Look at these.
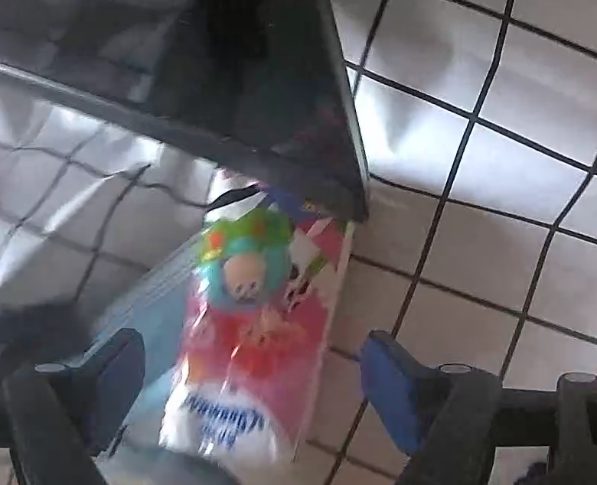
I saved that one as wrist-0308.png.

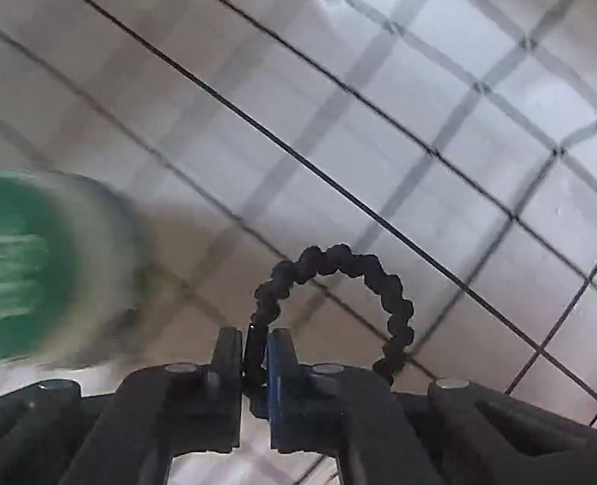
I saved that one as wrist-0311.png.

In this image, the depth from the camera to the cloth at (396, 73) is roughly 0.253 metres.
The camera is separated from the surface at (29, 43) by 0.247 metres.
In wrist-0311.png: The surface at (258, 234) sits 0.254 metres from the camera.
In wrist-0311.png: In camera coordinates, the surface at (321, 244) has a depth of 0.252 metres.
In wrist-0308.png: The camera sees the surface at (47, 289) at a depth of 0.233 metres.
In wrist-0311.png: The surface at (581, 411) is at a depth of 0.238 metres.
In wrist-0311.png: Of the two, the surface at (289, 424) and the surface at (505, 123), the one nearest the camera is the surface at (289, 424).
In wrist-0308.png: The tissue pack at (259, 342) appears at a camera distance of 0.202 metres.
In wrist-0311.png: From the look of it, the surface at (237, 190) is 0.256 metres from the camera.
